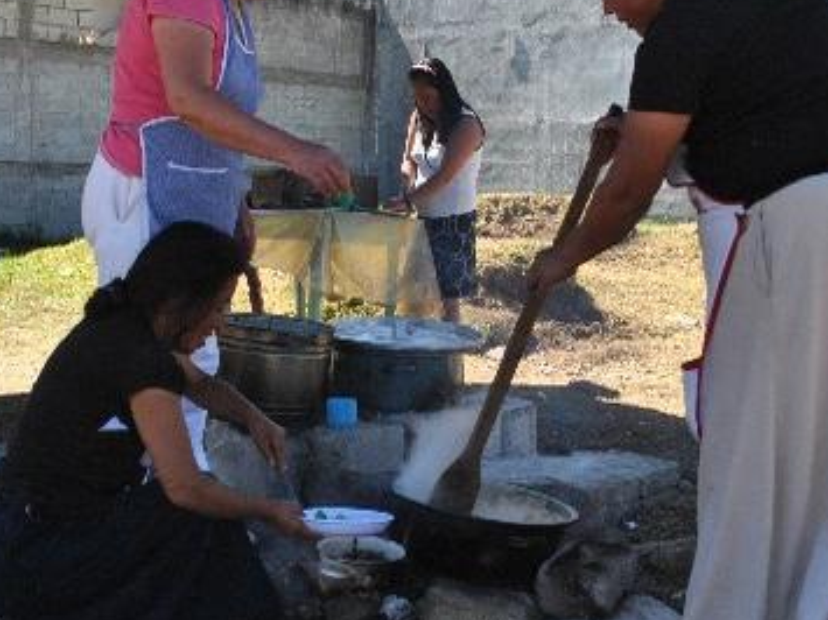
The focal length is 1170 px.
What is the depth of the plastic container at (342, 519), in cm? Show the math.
Endpoints: (303, 520), (393, 520)
Real size ≈ 26.7 cm
Size in pixels = 393 - 303 = 90 px
Depth = focal length · real size / size in pixels = 1170 · 26.7 / 90 = 347.1 cm
